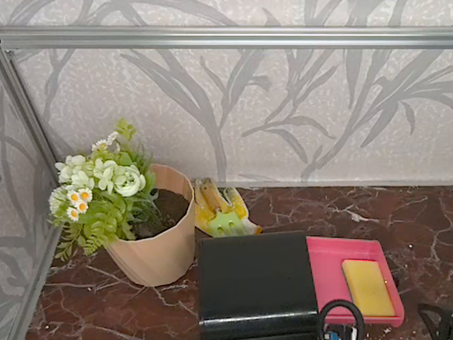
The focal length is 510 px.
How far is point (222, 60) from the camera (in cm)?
101.8
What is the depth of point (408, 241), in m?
1.12
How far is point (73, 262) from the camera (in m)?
1.09
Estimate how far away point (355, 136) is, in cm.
117.2
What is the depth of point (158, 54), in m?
1.01
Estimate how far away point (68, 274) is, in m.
1.07
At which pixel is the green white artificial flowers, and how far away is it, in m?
(99, 194), 0.813 m
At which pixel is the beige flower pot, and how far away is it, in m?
(157, 257), 0.943 m
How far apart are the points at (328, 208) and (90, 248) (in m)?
0.58
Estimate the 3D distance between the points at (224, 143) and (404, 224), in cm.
45.6
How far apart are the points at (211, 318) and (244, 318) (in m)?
0.05
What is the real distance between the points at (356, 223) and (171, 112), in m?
0.48
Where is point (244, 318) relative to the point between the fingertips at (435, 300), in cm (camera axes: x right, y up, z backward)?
-27.7, -3.7, -7.1
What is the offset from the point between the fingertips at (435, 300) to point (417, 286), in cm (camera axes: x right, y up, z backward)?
6.0, -1.5, -32.8
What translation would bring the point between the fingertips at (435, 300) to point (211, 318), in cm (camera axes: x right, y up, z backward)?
-32.9, -3.7, -6.9
